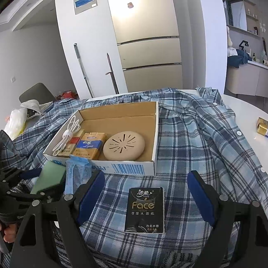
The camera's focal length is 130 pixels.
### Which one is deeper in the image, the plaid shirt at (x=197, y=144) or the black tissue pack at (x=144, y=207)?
the plaid shirt

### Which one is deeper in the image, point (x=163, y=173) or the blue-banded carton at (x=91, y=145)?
the blue-banded carton at (x=91, y=145)

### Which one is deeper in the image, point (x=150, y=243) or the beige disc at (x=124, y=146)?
the beige disc at (x=124, y=146)

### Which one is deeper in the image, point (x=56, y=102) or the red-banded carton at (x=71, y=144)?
point (x=56, y=102)

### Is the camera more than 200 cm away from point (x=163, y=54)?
no

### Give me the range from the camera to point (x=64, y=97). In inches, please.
~101.3 in

